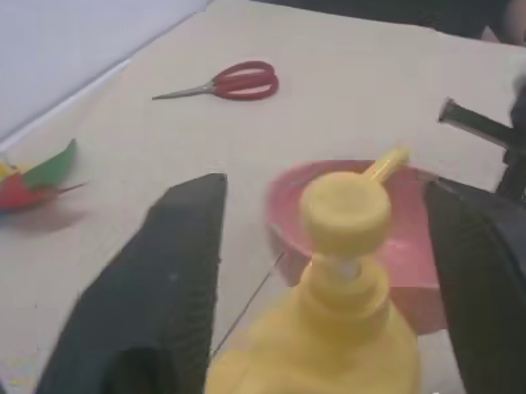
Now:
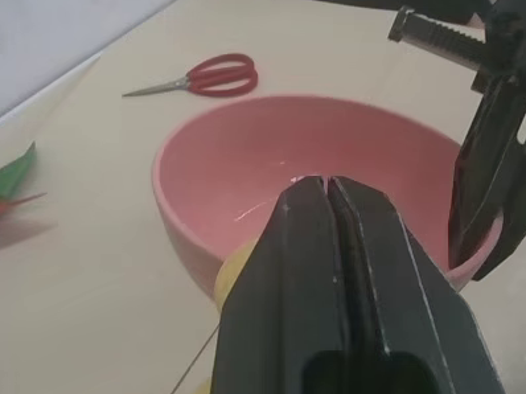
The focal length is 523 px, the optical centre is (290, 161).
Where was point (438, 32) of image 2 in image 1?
moved
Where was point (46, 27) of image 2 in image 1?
[82, 33]
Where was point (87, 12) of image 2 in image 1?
[119, 21]
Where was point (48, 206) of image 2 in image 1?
[90, 196]
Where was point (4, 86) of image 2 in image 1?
[43, 88]
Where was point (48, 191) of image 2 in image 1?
[89, 182]
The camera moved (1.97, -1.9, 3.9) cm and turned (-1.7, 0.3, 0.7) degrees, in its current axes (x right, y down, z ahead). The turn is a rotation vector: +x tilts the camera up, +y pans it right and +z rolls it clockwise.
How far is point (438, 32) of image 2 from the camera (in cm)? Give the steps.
Match in image 1: it moved, so can't triangulate
Estimated depth ~ 21.6 cm
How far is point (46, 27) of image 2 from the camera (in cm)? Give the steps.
Match in image 1: (82, 33)
Lens distortion: small
With the camera's turn undone = (82, 33) rotated by (1.7, -0.3, -0.7) degrees = (76, 19)
Parallax in x = 76 - 46 = 30 px
Pixels from centre = 76 - 290 = -214 px
Depth = (focal length * move right - pixels from centre * move ahead) / parallax = (523 * 1.97 - (-214) * 3.9) / 30 = (1030.31 - (-834.6)) / 30 = 1864.91 / 30 = 62.2 cm
